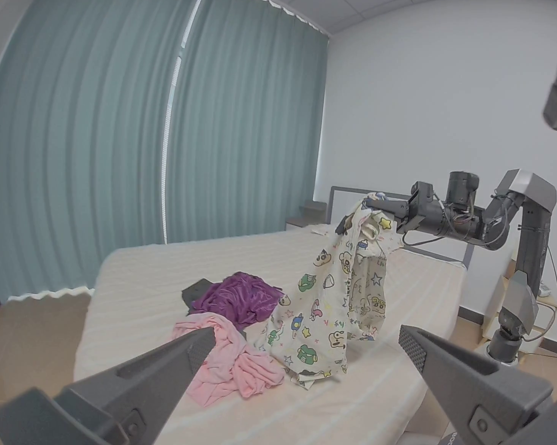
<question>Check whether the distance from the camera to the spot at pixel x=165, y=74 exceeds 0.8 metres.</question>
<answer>yep</answer>
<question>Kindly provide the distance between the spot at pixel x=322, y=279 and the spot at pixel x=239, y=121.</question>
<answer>approx. 1.727 metres</answer>
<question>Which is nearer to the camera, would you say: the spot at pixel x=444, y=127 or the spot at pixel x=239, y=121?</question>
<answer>the spot at pixel x=444, y=127</answer>
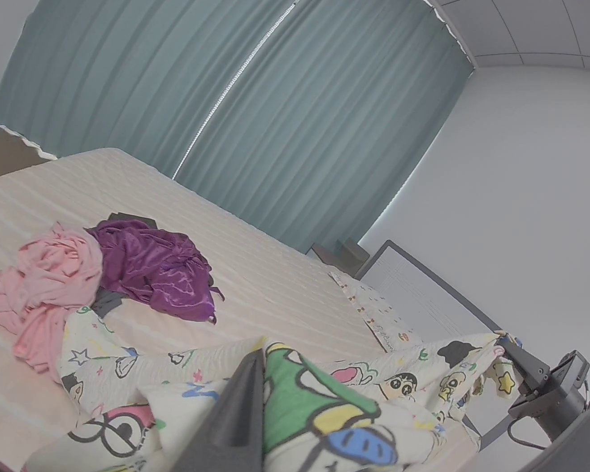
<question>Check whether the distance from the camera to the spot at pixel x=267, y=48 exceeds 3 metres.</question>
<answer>nope</answer>
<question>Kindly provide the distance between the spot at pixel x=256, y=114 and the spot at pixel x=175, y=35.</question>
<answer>approx. 0.766 metres</answer>
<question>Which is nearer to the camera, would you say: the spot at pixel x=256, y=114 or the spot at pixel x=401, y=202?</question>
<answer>the spot at pixel x=256, y=114</answer>
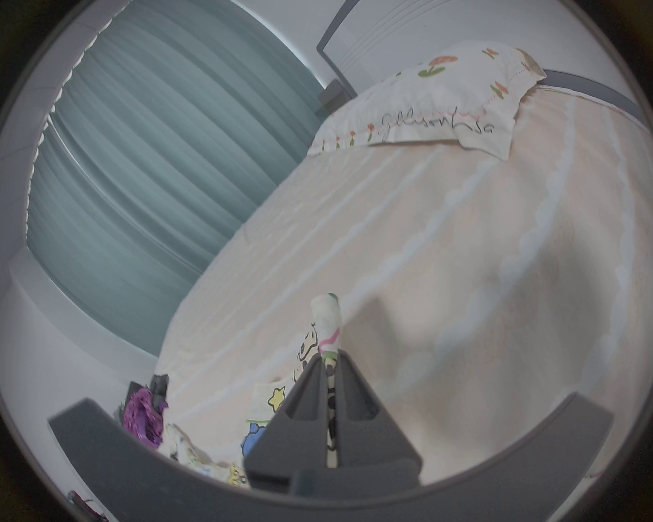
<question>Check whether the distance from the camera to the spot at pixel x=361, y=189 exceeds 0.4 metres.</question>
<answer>nope</answer>
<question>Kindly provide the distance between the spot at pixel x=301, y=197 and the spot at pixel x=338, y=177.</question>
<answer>approx. 0.130 metres</answer>
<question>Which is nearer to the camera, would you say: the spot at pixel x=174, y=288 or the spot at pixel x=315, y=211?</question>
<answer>the spot at pixel x=315, y=211</answer>
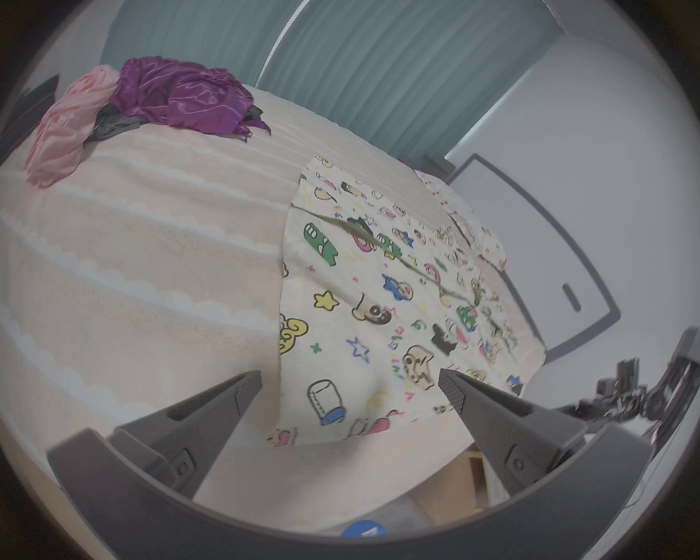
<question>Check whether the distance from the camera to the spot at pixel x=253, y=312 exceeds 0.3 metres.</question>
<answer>nope</answer>
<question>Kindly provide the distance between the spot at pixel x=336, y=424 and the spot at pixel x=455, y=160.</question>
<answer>approx. 1.933 metres</answer>
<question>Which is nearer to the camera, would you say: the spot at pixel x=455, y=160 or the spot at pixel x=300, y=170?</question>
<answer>the spot at pixel x=300, y=170</answer>
